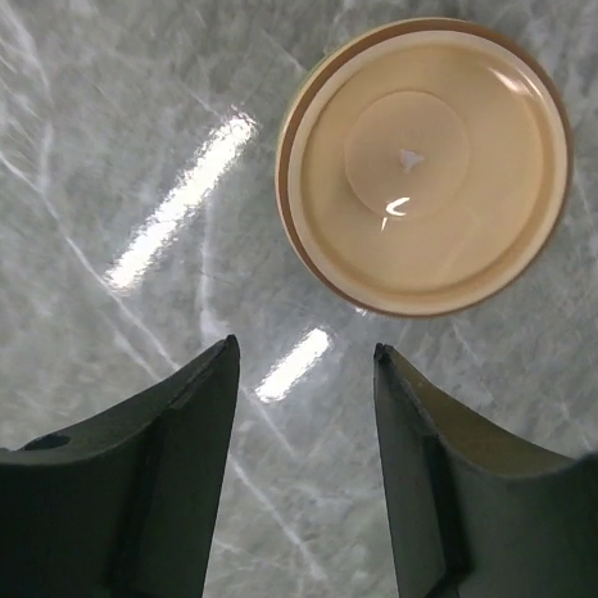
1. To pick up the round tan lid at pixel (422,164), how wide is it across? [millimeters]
110 mm.
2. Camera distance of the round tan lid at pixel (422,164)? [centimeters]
18.7 cm.
